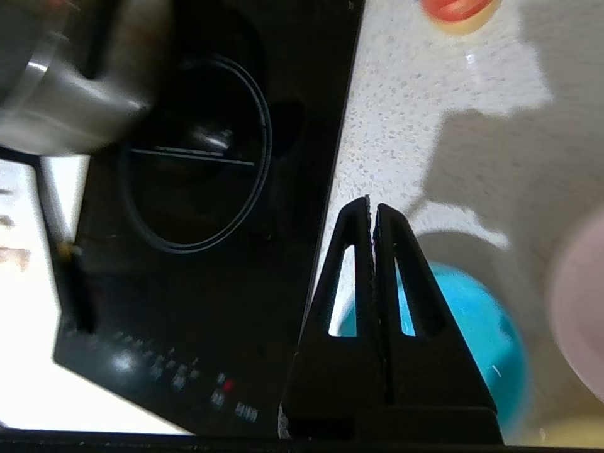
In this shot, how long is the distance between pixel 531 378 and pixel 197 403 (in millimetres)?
275

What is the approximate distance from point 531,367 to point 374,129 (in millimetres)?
204

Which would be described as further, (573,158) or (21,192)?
(21,192)

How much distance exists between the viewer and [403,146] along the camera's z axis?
31.2cm

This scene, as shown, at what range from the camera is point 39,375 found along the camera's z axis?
0.485m

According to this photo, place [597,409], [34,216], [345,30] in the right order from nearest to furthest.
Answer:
[597,409] < [345,30] < [34,216]

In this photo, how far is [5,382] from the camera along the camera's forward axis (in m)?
0.515

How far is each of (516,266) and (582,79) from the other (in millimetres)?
133

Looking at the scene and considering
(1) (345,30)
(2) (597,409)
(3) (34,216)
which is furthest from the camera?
(3) (34,216)

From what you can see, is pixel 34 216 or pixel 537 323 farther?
pixel 34 216

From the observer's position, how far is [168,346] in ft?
1.280

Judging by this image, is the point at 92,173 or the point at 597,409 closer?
the point at 597,409

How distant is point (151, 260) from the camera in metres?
0.407

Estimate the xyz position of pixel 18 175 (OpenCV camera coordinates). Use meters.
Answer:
(-0.349, -0.062, 0.527)

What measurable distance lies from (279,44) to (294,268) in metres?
0.195

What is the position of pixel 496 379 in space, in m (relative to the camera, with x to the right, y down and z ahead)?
(0.122, 0.096, 0.247)

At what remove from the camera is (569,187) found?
0.260 meters

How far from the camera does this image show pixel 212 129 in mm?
385

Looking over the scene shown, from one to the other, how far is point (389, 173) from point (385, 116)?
0.153ft

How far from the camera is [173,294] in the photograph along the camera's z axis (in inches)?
15.40

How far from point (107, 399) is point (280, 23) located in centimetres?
40.5

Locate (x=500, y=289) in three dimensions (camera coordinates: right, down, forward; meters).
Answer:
(0.137, 0.044, 0.273)

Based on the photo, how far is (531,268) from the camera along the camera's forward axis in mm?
265
